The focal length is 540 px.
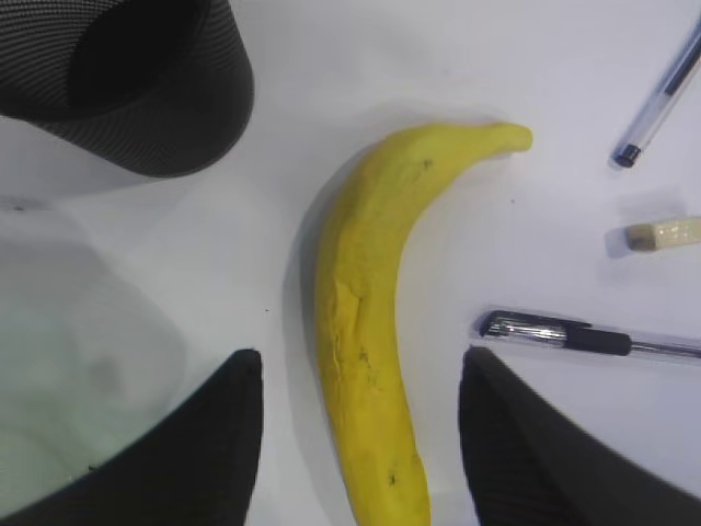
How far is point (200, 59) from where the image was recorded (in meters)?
0.155

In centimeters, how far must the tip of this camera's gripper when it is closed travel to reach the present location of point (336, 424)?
10.0

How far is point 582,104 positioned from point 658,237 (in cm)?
7.0

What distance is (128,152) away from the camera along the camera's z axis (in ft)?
0.623

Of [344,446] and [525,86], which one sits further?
[525,86]

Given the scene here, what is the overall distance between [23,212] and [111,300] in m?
0.054

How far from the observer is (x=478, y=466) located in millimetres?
105

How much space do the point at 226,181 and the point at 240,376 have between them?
0.514ft

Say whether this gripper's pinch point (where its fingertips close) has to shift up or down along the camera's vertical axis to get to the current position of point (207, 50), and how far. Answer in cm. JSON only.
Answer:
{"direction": "up", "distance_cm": 8.8}

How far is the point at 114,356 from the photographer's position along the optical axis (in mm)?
239

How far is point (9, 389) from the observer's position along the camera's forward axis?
0.761ft

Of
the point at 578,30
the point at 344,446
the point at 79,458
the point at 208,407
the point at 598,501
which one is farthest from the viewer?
the point at 578,30

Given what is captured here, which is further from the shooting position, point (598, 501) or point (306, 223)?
point (306, 223)

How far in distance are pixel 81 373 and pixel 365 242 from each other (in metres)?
0.139

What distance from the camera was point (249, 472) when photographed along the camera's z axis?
107 mm

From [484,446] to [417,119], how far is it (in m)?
0.178

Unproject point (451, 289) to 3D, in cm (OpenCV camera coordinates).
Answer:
(4.6, 2.0, 24.8)

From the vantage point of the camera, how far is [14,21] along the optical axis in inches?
7.15

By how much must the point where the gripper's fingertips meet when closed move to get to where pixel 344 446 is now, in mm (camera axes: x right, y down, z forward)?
(-5, 46, 90)

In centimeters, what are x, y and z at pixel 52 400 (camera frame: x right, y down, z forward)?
(-12.9, 6.7, 23.5)

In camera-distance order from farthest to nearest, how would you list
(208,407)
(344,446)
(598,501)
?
(344,446) > (208,407) > (598,501)

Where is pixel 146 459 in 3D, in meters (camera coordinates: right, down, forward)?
(-0.029, 0.030, 0.077)

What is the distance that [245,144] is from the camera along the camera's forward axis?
246mm

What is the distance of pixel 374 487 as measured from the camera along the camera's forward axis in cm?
20.8

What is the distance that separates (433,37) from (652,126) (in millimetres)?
112

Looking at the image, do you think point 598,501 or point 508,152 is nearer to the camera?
point 598,501

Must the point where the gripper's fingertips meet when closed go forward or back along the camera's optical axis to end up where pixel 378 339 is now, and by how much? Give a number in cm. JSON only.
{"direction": "forward", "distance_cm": 8.9}
